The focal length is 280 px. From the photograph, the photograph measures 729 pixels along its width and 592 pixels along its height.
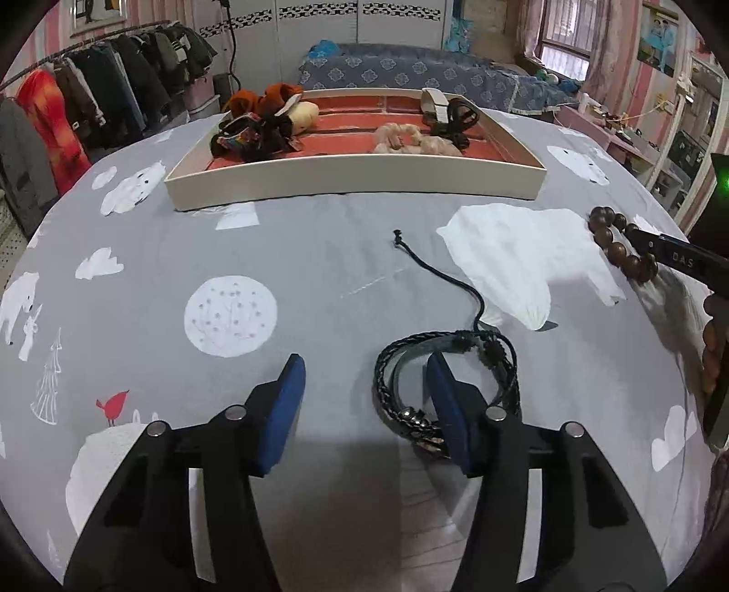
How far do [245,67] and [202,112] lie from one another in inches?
36.63

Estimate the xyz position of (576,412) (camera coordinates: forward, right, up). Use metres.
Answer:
(0.105, 0.110, -0.063)

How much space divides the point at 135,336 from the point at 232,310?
0.238ft

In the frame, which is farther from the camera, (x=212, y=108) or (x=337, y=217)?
(x=212, y=108)

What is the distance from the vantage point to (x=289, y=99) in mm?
262

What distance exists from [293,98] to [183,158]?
13.9cm

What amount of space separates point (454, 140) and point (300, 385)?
0.268 metres

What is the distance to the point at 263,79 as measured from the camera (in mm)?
2474

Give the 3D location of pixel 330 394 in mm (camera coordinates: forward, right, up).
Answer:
(118, -15, -46)

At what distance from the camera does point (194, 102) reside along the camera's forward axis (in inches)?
72.87

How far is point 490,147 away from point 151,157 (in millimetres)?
461

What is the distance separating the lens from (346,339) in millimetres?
135

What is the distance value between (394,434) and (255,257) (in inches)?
5.13

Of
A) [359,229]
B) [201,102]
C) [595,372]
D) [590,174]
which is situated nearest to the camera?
[595,372]

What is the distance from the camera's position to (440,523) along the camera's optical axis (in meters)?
0.081

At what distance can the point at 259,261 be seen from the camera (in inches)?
6.55

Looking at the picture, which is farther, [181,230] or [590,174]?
[590,174]

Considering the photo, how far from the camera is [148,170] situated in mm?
264

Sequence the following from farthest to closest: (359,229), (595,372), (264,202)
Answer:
(264,202)
(359,229)
(595,372)

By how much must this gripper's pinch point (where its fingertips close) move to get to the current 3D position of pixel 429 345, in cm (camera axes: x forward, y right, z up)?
(0.1, 3.2, 0.8)

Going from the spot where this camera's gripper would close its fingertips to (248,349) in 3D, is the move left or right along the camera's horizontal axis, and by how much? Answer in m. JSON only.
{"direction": "left", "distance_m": 0.058}

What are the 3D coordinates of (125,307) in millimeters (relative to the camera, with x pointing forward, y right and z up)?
(143, -166, -12)

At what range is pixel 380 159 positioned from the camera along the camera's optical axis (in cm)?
18.4

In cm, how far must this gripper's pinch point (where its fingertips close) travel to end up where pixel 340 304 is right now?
3.5

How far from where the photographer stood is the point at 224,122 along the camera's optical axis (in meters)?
0.247

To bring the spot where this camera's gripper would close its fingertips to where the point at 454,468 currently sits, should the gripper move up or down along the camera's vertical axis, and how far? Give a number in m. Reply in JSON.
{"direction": "down", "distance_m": 0.040}

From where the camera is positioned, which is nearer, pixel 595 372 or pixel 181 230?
pixel 595 372
